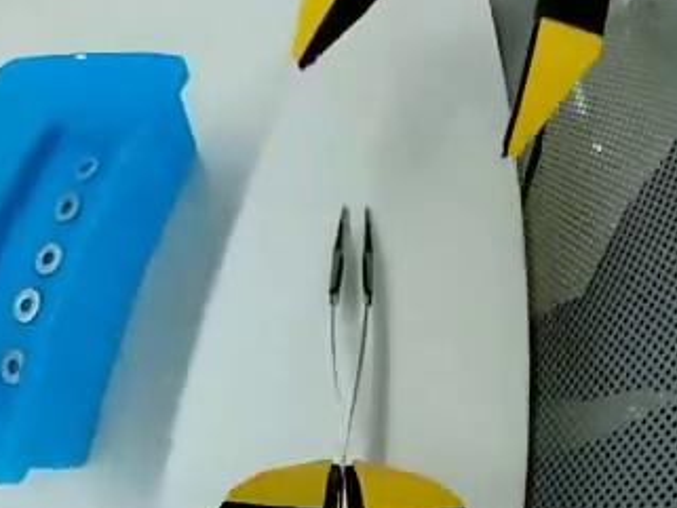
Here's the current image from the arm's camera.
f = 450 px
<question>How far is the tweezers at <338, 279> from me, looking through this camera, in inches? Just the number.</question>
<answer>6.9</answer>
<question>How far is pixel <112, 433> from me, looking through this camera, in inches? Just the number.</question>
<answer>5.8</answer>
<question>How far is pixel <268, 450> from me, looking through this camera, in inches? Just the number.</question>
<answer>5.8</answer>
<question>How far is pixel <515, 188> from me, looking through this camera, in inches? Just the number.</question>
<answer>7.8</answer>
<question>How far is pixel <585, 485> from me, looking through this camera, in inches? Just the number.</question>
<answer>5.4</answer>
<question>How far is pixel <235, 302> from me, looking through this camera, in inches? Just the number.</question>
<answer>6.8</answer>
